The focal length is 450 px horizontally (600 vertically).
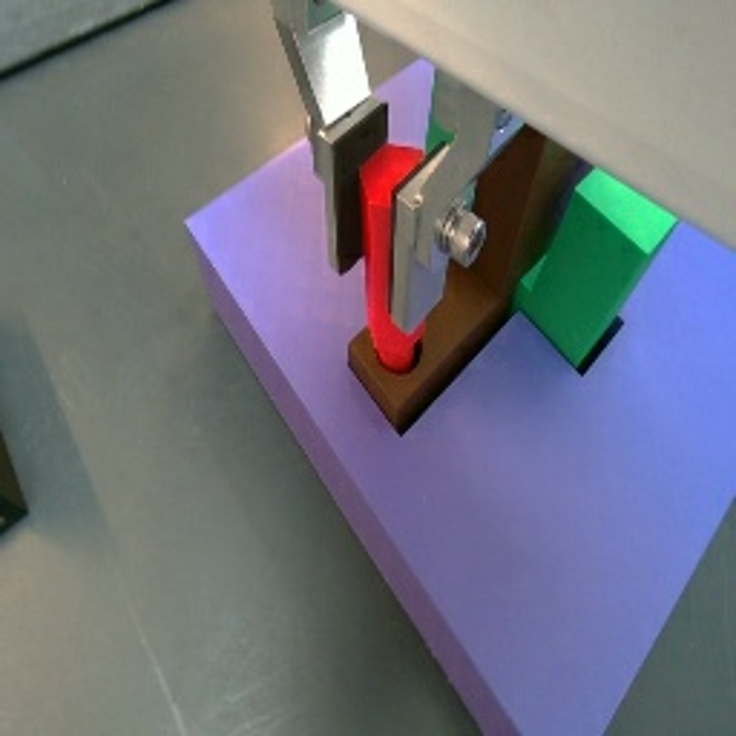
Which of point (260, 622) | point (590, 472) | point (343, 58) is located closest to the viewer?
point (343, 58)

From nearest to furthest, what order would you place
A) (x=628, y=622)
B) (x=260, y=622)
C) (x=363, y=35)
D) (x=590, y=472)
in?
1. (x=628, y=622)
2. (x=590, y=472)
3. (x=260, y=622)
4. (x=363, y=35)

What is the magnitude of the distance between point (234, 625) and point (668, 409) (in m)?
0.199

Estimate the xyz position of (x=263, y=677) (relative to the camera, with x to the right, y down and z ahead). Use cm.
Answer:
(-4.2, 10.0, 19.2)

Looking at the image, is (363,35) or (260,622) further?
(363,35)

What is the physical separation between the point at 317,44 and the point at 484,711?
17.6cm

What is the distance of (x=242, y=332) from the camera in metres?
0.220

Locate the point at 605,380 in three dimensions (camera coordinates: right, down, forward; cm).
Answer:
(10.4, 0.4, 19.0)

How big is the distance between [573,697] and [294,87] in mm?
334

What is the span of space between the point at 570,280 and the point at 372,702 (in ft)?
0.505

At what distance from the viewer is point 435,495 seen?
0.554 feet

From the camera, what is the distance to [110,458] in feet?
0.744

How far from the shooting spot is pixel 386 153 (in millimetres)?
145

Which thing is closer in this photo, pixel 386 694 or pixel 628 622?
pixel 628 622

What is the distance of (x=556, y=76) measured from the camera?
6.5cm

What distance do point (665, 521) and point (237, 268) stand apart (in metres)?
0.193

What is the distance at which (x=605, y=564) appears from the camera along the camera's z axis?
0.528ft

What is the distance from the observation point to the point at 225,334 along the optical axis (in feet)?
0.842

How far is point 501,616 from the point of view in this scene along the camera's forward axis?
0.153m

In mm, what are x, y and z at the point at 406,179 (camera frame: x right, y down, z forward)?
(13, -40, 129)

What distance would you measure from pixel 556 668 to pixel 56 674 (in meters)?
0.201

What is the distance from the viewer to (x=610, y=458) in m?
0.177

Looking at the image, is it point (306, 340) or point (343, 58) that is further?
point (306, 340)
